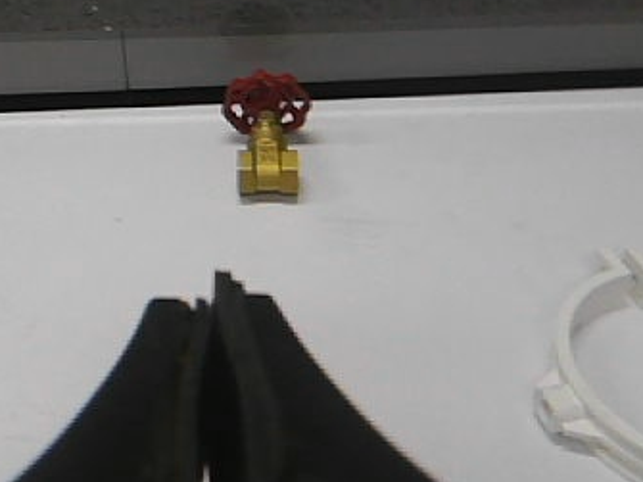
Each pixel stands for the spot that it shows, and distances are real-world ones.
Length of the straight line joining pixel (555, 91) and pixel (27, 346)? It's about 14.7 inches.
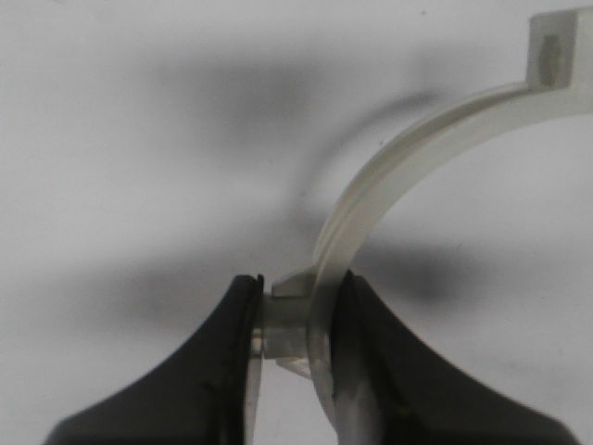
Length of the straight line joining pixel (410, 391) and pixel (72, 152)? It's about 5.3 inches.
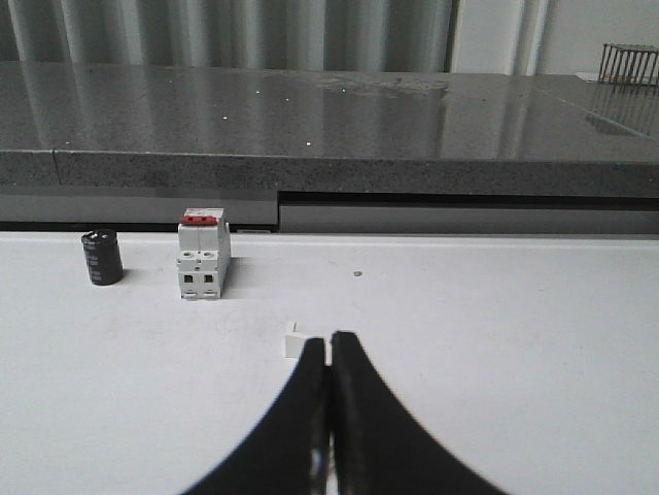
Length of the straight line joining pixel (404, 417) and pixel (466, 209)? It's about 21.2 inches.
